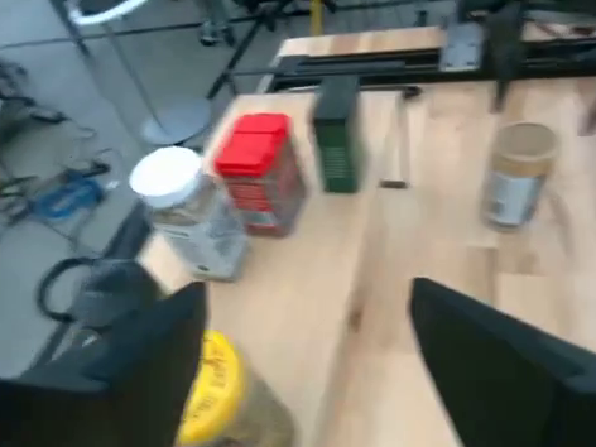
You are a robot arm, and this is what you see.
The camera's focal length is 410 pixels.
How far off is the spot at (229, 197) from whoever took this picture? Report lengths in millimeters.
311

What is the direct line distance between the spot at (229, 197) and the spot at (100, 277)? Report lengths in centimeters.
11.9

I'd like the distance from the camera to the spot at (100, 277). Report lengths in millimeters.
219

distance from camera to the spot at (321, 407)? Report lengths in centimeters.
25.6

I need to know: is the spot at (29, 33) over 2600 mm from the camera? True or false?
true

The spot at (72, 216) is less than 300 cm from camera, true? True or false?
true

